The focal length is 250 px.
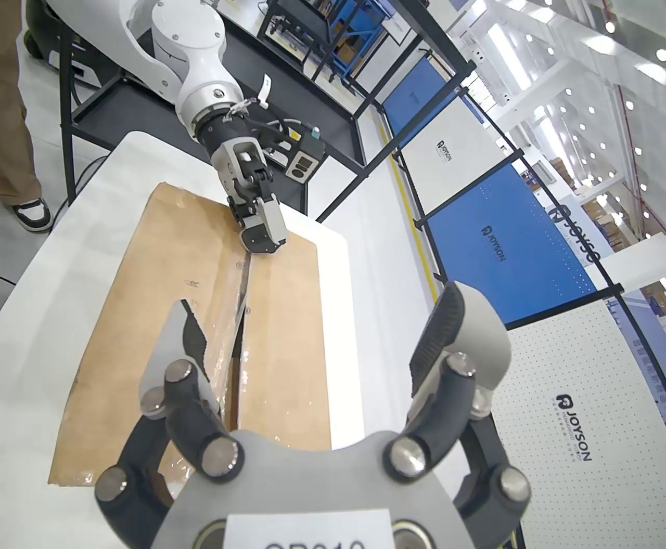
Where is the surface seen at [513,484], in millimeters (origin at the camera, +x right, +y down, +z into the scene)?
(50, 54, 61)

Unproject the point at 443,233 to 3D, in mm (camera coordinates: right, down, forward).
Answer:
(1272, -427, 2607)

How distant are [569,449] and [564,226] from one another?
1.52 m

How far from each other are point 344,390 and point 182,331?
1.646ft

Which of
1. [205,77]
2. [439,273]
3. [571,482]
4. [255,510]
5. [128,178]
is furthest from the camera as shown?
[439,273]

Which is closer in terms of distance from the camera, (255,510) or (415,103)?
(255,510)

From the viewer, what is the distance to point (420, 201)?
2892mm

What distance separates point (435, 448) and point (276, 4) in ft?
5.61

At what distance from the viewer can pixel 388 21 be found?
2.49m

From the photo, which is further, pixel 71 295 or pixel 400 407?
pixel 400 407

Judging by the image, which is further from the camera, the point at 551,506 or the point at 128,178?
the point at 551,506

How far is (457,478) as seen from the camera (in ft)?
4.98

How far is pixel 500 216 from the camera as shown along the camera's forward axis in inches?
85.20

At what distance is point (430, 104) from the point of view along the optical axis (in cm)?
61.6

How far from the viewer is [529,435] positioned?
160.2 cm

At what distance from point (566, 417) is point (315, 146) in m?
2.23

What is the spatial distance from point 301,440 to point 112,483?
0.24 m

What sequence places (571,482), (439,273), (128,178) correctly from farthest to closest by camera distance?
(439,273) > (571,482) > (128,178)

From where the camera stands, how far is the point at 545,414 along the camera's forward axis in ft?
5.16

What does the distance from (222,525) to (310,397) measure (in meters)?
0.26

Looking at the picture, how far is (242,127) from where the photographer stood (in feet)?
0.91

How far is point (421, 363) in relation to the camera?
0.294 ft

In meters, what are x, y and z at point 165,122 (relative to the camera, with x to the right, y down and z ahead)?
(-0.501, -0.489, 0.784)
